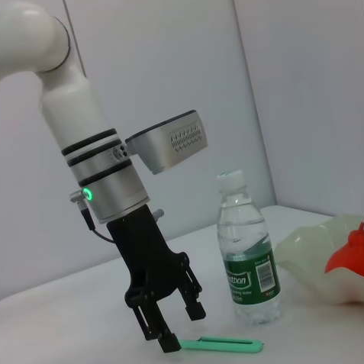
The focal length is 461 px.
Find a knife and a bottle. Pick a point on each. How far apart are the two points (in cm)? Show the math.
Knife: at (221, 345), depth ≈ 49.8 cm
Bottle: at (248, 258), depth ≈ 51.5 cm
Gap in the image plane ≈ 9.5 cm
Depth gap = 51.5 − 49.8 = 1.7 cm
Straight-line distance = √(gap in the image plane² + depth gap²) = √(9.5² + 1.7²) = 9.7 cm
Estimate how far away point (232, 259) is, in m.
0.520
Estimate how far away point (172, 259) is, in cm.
49.0
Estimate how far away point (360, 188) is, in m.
0.796
